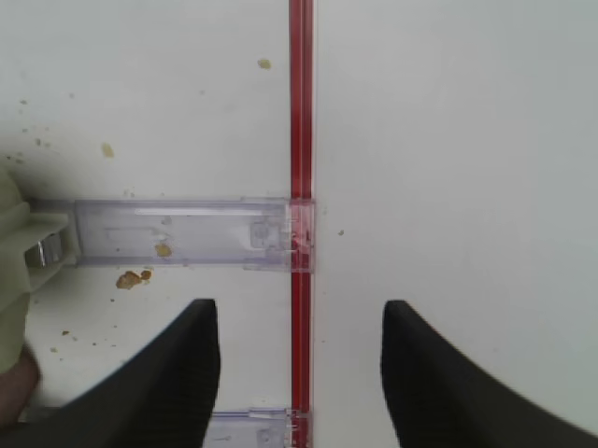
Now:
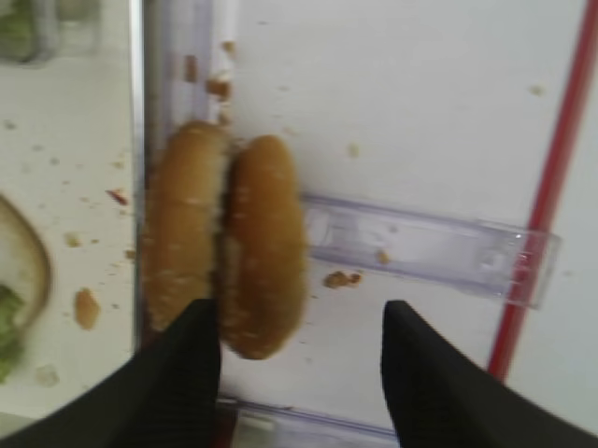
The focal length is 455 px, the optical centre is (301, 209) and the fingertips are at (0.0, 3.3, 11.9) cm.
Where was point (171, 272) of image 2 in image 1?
out of view
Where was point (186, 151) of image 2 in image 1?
out of view
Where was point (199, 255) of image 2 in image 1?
out of view
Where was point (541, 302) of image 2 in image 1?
[316, 266]
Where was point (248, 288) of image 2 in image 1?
out of view
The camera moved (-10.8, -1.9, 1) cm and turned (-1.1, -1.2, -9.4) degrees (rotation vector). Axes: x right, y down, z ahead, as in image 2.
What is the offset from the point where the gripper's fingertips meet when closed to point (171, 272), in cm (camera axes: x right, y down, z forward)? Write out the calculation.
In image 1: out of view, so can't triangulate
Estimated depth ≈ 14.0 cm
Right of the camera = (x − centre x) × depth ÷ focal length = (171 − 301) × 14.0 ÷ 455 = -4.0 cm
Down from the camera = (y − centre y) × depth ÷ focal length = (272 − 209) × 14.0 ÷ 455 = 1.9 cm
Offset = (right, down, depth) − fingertips = (-4.0, 1.9, 14.0) − (0.0, 3.3, 11.9) = (-4.0, -1.4, 2.1) cm
If I closed now, would that point be between the fingertips? no
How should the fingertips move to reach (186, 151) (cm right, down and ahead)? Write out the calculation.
In image 1: out of view, so can't triangulate
Estimated depth ≈ 14.9 cm
Right of the camera = (x − centre x) × depth ÷ focal length = (186 − 301) × 14.9 ÷ 455 = -3.8 cm
Down from the camera = (y − centre y) × depth ÷ focal length = (151 − 209) × 14.9 ÷ 455 = -1.9 cm
Offset = (right, down, depth) − fingertips = (-3.8, -1.9, 14.9) − (0.0, 3.3, 11.9) = (-3.8, -5.2, 3.0) cm
If I closed now, would that point be between the fingertips? no
